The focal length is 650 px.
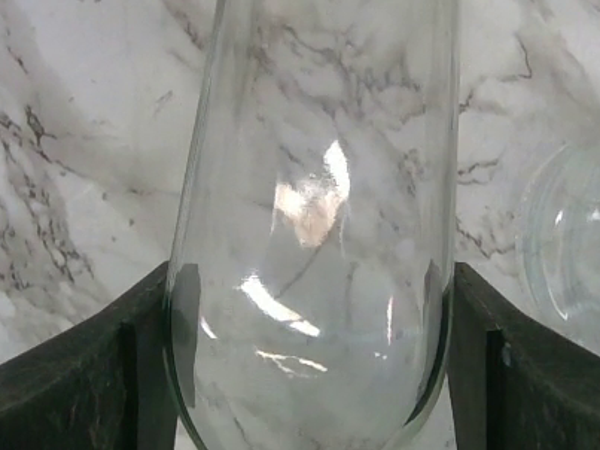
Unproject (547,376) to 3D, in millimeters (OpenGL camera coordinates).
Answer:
(31, -19, -80)

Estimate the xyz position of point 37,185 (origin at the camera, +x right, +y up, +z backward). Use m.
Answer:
(-0.102, 0.016, -0.259)

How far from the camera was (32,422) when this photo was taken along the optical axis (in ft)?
0.231

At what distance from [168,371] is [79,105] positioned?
16.4 cm

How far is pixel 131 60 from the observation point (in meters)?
0.255

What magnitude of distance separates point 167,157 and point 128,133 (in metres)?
0.018

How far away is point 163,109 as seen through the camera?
25.4 cm

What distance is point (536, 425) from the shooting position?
7.2cm

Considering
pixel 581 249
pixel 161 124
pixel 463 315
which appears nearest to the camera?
pixel 463 315

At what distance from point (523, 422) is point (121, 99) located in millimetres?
216

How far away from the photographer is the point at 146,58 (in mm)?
255

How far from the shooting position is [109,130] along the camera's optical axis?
10.08 inches

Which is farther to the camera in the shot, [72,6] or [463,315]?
[72,6]

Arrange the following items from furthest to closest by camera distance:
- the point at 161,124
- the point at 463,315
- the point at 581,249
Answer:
the point at 161,124, the point at 581,249, the point at 463,315

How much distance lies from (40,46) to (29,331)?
0.112m

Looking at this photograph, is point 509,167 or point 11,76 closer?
point 509,167

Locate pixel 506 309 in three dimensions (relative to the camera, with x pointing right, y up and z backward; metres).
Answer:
(0.036, -0.015, -0.111)

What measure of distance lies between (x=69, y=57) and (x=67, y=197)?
0.055 meters

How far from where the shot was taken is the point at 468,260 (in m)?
0.238

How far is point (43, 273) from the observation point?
10.17 inches

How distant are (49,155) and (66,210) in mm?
23

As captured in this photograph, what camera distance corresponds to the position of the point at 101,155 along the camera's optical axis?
10.09 inches

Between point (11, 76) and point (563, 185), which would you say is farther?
point (11, 76)
